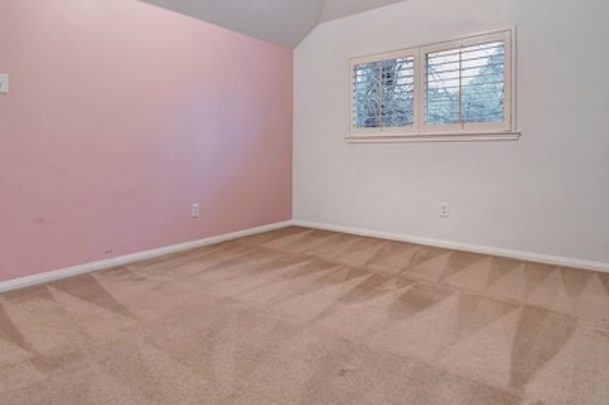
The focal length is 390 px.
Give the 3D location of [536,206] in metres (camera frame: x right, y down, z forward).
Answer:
(1.88, 0.00, 3.68)

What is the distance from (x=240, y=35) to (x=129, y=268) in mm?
2628

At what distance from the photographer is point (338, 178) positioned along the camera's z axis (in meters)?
4.63

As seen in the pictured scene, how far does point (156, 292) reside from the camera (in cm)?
251

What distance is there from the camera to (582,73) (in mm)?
3376

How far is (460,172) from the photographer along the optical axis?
3945 millimetres

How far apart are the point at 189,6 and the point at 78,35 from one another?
111 cm

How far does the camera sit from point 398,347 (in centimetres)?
205

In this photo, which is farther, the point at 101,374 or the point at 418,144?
the point at 418,144

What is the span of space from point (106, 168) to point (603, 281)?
3732mm

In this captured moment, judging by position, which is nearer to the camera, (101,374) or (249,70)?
(101,374)

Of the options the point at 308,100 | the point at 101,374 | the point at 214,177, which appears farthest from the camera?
the point at 308,100

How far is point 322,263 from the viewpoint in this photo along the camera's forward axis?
3.39 m

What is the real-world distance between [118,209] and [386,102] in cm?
292

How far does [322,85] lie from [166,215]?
8.02 ft

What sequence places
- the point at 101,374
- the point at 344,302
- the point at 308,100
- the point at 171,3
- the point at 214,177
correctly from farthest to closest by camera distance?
the point at 308,100 > the point at 214,177 > the point at 171,3 > the point at 344,302 > the point at 101,374

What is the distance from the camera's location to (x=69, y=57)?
2.48 meters

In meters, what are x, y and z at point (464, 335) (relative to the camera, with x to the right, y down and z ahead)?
(0.77, 0.65, 2.23)

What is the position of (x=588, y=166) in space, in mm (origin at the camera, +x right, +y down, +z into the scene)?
(2158, -317, 3461)

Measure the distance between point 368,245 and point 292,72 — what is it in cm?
231

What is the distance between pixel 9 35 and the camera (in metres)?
2.15

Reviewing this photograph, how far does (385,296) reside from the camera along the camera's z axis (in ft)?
8.91

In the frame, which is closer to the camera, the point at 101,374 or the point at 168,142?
the point at 101,374
